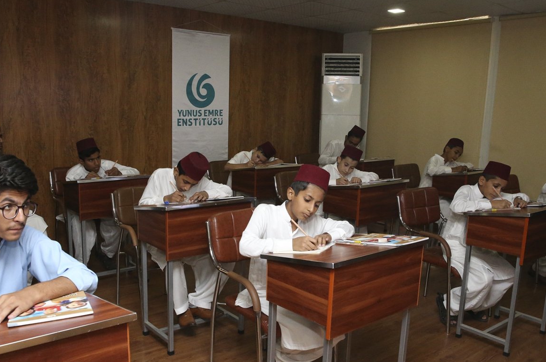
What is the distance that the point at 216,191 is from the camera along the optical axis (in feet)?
13.5

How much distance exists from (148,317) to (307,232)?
1687 millimetres

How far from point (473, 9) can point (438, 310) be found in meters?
3.85

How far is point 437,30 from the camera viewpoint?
712 cm

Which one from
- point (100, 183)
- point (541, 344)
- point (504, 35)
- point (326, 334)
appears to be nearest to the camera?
point (326, 334)

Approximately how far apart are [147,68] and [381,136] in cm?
381

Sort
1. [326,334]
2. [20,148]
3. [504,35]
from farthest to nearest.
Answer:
[504,35]
[20,148]
[326,334]

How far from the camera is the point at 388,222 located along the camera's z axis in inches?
202

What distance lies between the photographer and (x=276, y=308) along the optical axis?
238cm

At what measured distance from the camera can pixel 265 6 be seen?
6230 millimetres

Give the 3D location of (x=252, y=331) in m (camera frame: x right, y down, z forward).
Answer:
(-0.15, 1.11, 3.62)

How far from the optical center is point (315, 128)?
822 cm

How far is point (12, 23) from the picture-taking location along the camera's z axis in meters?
5.12

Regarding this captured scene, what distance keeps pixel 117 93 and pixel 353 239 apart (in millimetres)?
4266

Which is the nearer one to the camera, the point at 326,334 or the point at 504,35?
the point at 326,334

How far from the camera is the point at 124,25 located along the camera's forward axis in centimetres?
590

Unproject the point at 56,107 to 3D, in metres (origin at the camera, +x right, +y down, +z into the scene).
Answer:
(-2.41, -0.82, 5.48)

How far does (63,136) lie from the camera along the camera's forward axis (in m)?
5.56

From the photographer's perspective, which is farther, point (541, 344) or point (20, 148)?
point (20, 148)

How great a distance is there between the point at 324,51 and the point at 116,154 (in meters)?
3.90

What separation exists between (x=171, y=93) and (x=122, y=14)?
1083 millimetres

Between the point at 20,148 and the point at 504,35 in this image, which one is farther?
the point at 504,35

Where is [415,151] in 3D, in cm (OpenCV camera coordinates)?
(213, -44, 755)
